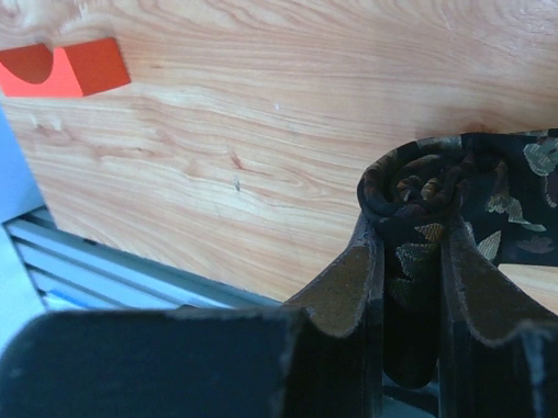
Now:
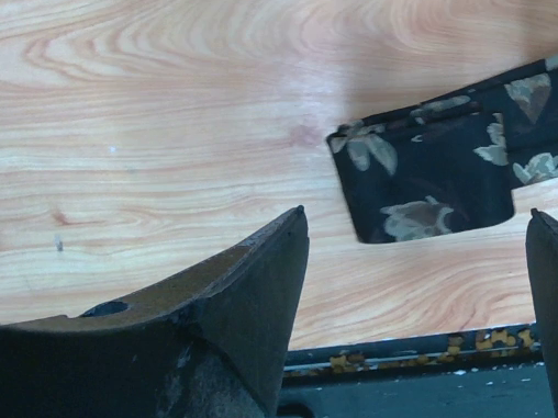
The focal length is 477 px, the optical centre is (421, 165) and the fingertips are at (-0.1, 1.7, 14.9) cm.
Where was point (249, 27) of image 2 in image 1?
out of view
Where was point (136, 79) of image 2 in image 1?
[298, 33]
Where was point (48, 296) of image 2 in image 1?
[232, 225]
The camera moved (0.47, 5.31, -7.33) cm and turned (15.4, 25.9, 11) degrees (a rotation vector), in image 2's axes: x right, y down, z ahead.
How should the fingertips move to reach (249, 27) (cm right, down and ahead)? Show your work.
In image 1: out of view, so can't triangulate
Depth by eye ≈ 22.2 cm
Right of the camera = (x − centre x) × depth / focal length = (249 − 421) × 22.2 / 477 = -8.0 cm
Down from the camera = (y − centre y) × depth / focal length = (27 − 165) × 22.2 / 477 = -6.4 cm
Offset = (right, down, depth) − fingertips = (-8.0, -6.4, 22.2) − (-0.1, 1.7, 14.9) = (-7.9, -8.1, 7.3) cm
If I closed now, would that point be between the fingertips? no
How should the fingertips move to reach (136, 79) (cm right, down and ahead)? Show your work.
In image 1: (298, 33)
Lens distortion: small
With the camera's turn undone = (298, 33) rotated by (-15.4, -25.9, -11) degrees = (8, 205)
Parallax in x = 8 − 136 = -128 px
Pixels from centre = 8 − 421 = -413 px
Depth = (focal length × move right − pixels from centre × move ahead) / parallax = (477 × 0.47 − (-413) × (-7.33)) / (-128) = (224.19 − 3027.29) / (-128) = -2803.1 / (-128) = 21.9 cm
Right of the camera ≈ -13.2 cm
Down from the camera ≈ -4.0 cm
Offset = (right, down, depth) − fingertips = (-13.2, -4.0, 21.9) − (-0.1, 1.7, 14.9) = (-13.1, -5.7, 7.0) cm
If I closed now, would that point be between the fingertips? no
